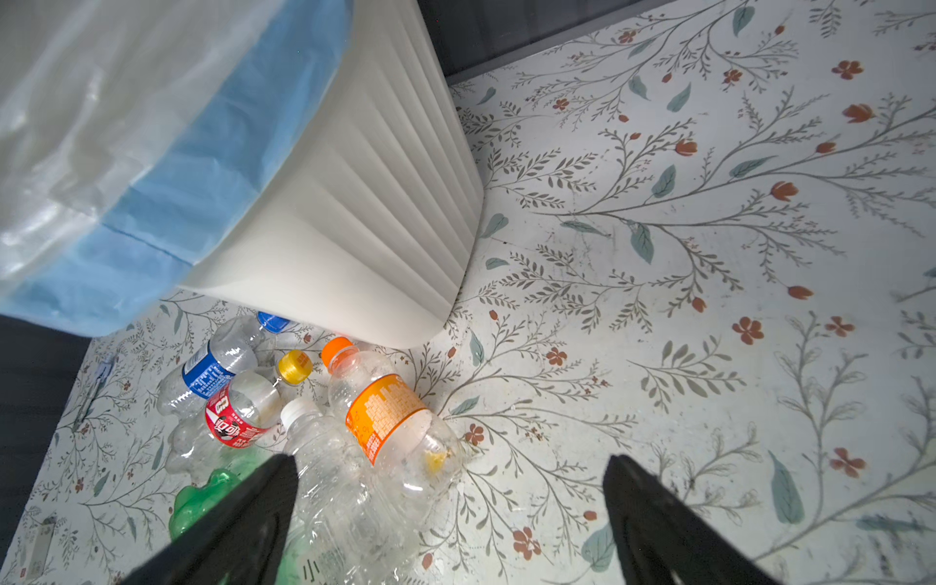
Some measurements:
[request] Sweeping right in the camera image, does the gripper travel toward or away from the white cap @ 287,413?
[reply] away from
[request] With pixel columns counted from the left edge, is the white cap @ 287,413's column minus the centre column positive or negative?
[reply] negative
